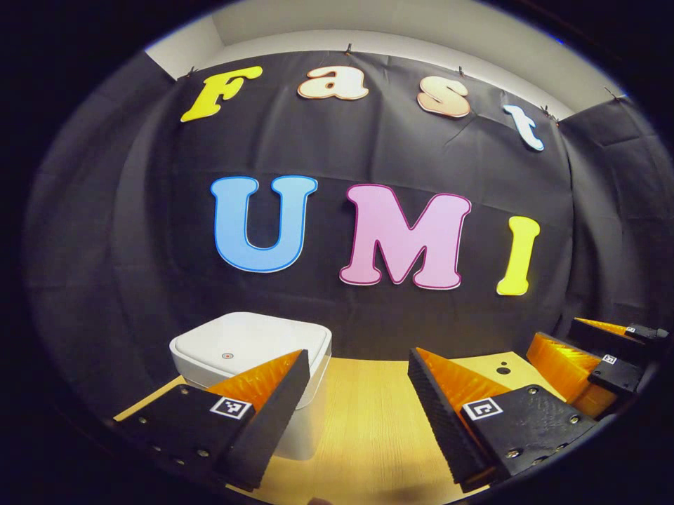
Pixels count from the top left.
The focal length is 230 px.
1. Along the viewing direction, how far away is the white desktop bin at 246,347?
Around 268 mm.
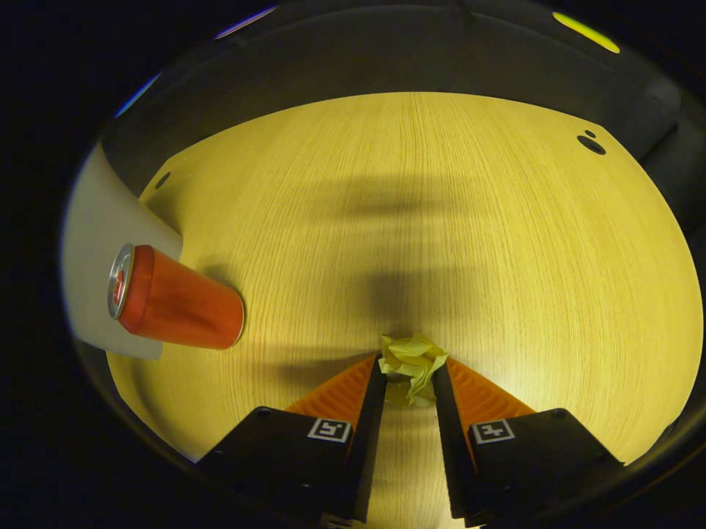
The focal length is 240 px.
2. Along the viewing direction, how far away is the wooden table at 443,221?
Around 165 mm.
